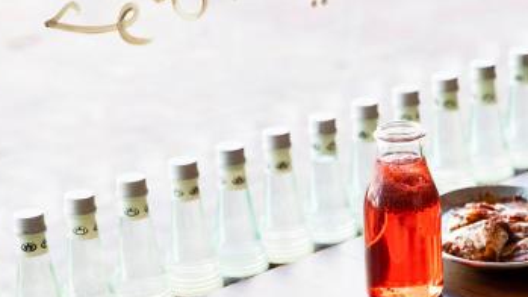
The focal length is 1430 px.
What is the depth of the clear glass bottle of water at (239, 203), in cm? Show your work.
Edges: (220, 147), (247, 277)
Real span ~ 17.7 cm
Apparent span = sqrt((247 - 220)**2 + (277 - 147)**2) = 133 px
Distance = focal length * real span / apparent span = 1430 * 17.7 / 133 = 190.3 cm
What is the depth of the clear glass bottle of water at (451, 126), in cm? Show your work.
Edges: (438, 76), (454, 189)
Real span ~ 17.1 cm
Apparent span = sqrt((454 - 438)**2 + (189 - 76)**2) = 114 px
Distance = focal length * real span / apparent span = 1430 * 17.1 / 114 = 214.5 cm
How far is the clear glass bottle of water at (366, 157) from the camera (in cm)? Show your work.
Edges: (361, 99), (361, 231)
Real span ~ 18.4 cm
Apparent span = 231 - 99 = 132 px
Distance = focal length * real span / apparent span = 1430 * 18.4 / 132 = 199.3 cm
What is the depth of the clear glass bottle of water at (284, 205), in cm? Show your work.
Edges: (266, 131), (292, 262)
Real span ~ 18.5 cm
Apparent span = sqrt((292 - 266)**2 + (262 - 131)**2) = 134 px
Distance = focal length * real span / apparent span = 1430 * 18.5 / 134 = 197.4 cm
